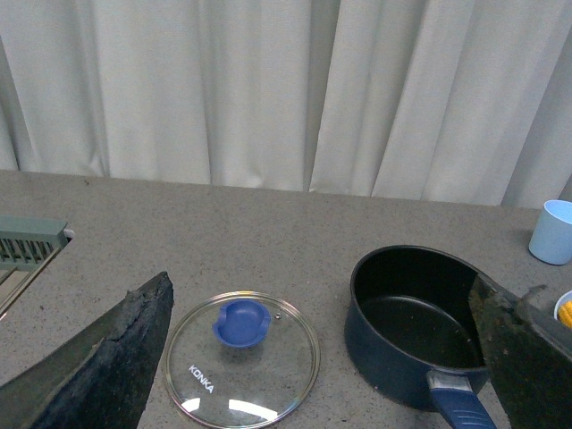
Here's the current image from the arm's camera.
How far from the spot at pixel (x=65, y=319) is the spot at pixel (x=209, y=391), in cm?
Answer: 20.7 centimetres
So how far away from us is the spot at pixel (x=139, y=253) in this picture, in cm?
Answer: I'd say 53.4 centimetres.
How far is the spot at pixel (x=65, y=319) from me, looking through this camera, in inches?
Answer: I'd estimate 16.8 inches.
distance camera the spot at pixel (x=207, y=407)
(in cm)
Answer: I'd estimate 34.6 centimetres.
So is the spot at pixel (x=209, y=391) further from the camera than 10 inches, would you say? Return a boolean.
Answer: true
